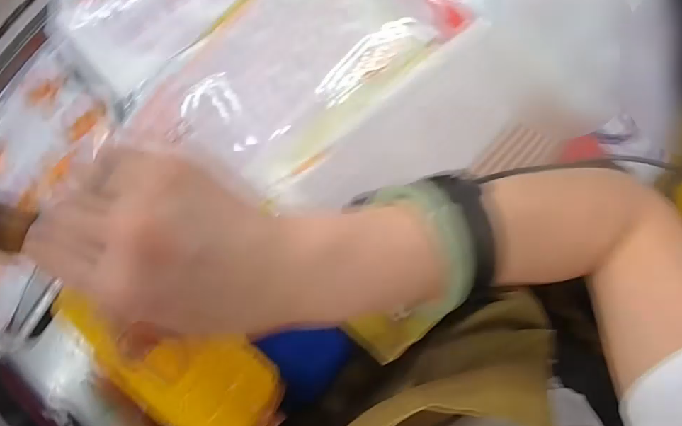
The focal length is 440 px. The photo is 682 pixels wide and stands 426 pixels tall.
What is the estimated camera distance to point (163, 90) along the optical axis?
0.38m

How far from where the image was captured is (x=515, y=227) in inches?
8.34

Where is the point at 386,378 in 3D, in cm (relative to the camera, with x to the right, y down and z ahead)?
(3.8, 16.2, 40.5)

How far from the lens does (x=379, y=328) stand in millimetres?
368

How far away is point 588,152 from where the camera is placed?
1.280 feet

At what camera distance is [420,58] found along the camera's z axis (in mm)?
388

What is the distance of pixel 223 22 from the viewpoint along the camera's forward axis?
389 mm

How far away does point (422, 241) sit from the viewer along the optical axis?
0.21 meters

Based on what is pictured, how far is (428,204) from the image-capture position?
0.21 meters

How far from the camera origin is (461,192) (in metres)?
0.22
